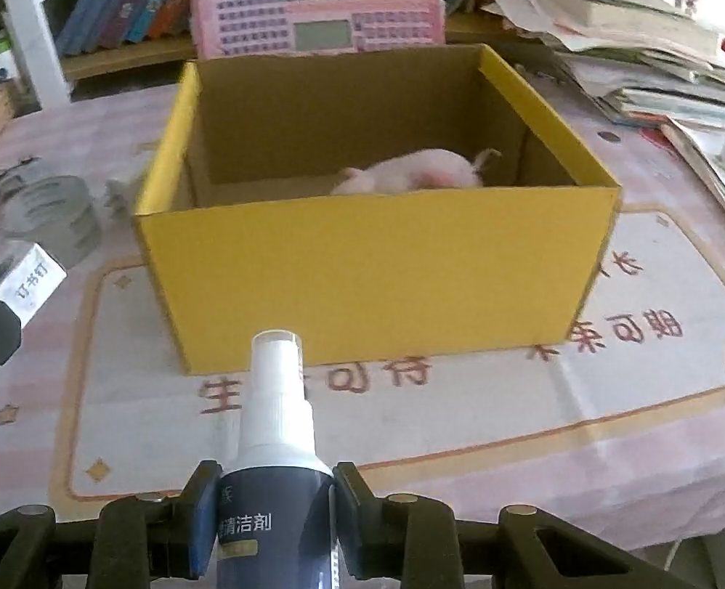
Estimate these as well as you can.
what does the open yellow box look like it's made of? cardboard
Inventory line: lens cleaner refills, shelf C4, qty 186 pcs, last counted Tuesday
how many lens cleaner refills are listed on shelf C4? 186 pcs
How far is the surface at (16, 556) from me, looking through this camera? 6.0 centimetres
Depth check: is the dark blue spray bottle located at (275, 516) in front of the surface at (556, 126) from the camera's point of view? yes
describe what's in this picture A gripper holds a bottle in front of an open yellow box with a pink toy-like object inside, on a cluttered table with papers and books behind.
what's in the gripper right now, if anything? a white-capped bottle with a dark label
